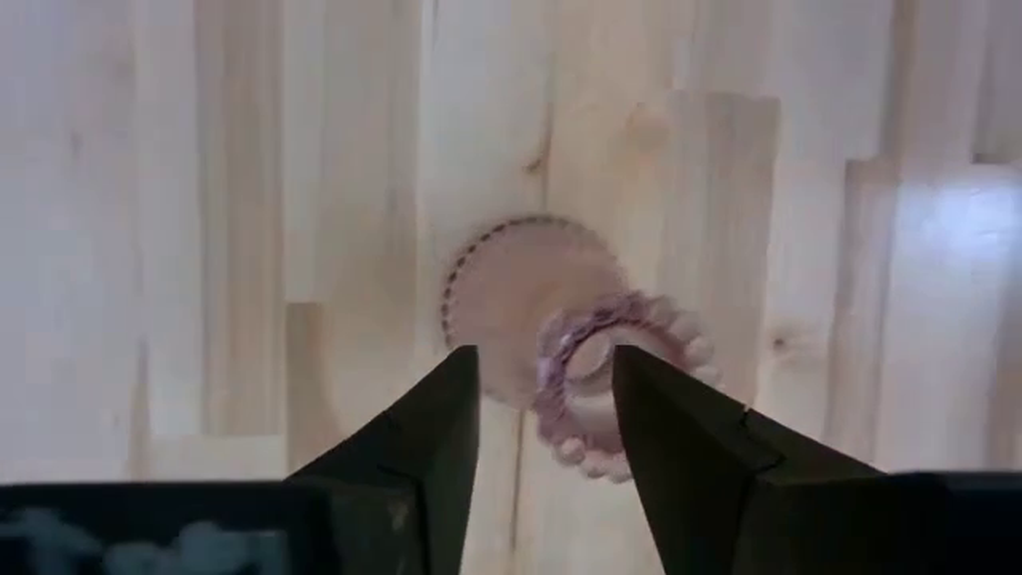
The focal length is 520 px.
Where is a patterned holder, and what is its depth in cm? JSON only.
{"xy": [540, 304], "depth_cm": 18.1}
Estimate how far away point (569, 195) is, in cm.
17.6
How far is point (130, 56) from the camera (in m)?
0.15
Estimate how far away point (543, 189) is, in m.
0.17
